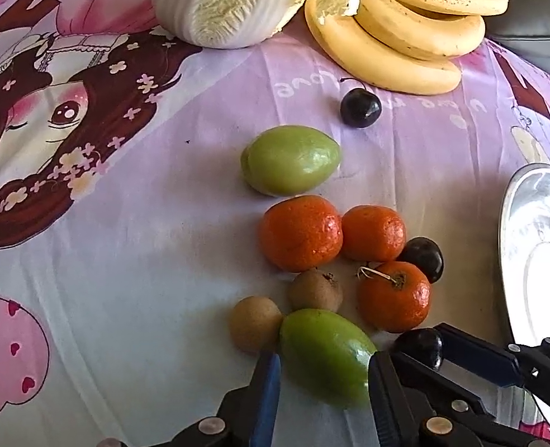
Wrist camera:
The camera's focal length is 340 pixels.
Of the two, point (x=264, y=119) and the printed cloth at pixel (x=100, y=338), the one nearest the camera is the printed cloth at pixel (x=100, y=338).
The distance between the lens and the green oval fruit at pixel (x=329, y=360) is 12.8 centimetres.
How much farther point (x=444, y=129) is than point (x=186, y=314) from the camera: 9.4 centimetres.
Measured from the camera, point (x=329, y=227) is 16.0 centimetres away.
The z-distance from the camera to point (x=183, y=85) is 21.7 centimetres.
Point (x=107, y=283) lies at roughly 15.5 centimetres from the camera.
